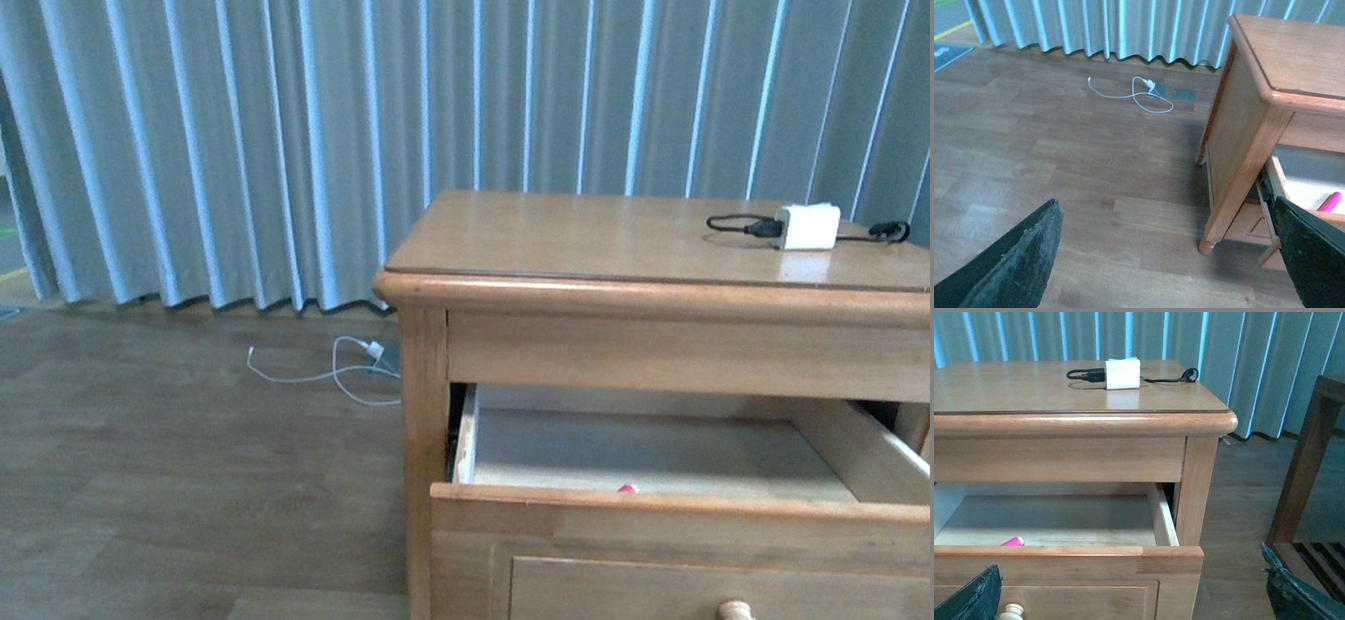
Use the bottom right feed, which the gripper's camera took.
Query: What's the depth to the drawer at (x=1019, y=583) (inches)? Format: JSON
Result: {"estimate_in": 12.7}
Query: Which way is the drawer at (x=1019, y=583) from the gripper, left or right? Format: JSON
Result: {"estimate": "left"}
